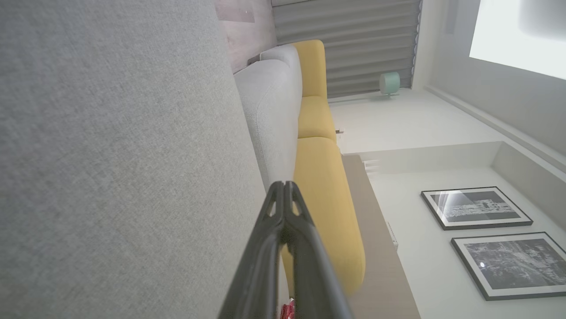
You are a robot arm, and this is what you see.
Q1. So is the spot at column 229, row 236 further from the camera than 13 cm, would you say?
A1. Yes.

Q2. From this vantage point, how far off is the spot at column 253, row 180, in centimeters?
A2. 40.8 cm.

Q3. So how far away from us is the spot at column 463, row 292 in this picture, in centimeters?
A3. 108.7 cm.

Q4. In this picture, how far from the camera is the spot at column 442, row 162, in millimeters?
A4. 1989 mm.

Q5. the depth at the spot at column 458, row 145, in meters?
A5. 1.899 m.

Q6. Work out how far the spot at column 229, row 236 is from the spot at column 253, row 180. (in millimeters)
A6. 148 mm.

